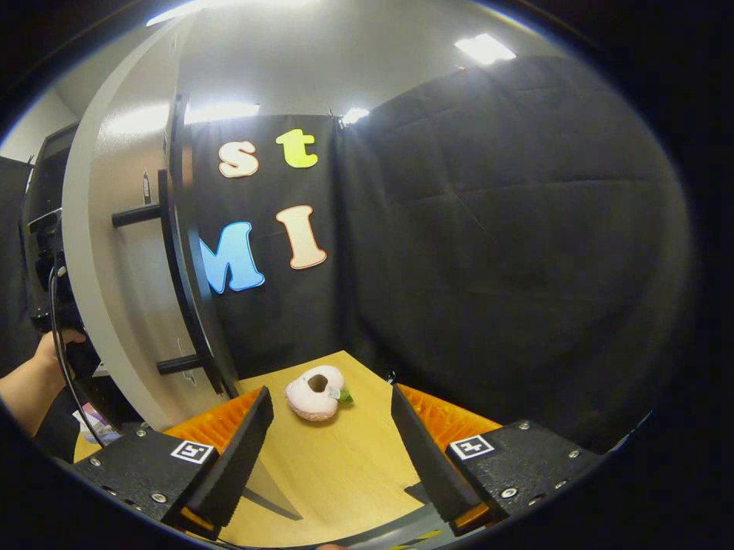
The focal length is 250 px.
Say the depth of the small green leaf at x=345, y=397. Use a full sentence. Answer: From where the picture was taken, the small green leaf at x=345, y=397 is about 21.7 inches away.
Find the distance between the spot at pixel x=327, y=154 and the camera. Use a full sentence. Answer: The range from the camera to the spot at pixel x=327, y=154 is 43.5 inches.
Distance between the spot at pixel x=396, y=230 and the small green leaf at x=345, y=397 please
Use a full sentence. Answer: The real-world distance between the spot at pixel x=396, y=230 and the small green leaf at x=345, y=397 is approximately 27.2 inches.
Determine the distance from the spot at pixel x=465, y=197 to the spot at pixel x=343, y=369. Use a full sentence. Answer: In the real scene, the spot at pixel x=465, y=197 and the spot at pixel x=343, y=369 are separated by 29.8 inches, point to point.
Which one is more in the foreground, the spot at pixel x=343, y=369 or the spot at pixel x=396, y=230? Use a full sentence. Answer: In this photo, of the spot at pixel x=343, y=369 and the spot at pixel x=396, y=230, the one closer to the camera is the spot at pixel x=343, y=369.
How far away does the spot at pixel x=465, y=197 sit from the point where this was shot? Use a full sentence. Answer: In camera coordinates, the spot at pixel x=465, y=197 has a depth of 28.4 inches.
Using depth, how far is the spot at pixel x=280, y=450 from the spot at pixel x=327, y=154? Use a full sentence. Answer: The vector from the spot at pixel x=280, y=450 to the spot at pixel x=327, y=154 has a length of 53.6 inches.
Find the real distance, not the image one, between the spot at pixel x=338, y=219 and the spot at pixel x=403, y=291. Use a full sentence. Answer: Measured in 3D, the distance from the spot at pixel x=338, y=219 to the spot at pixel x=403, y=291 is 18.9 inches.
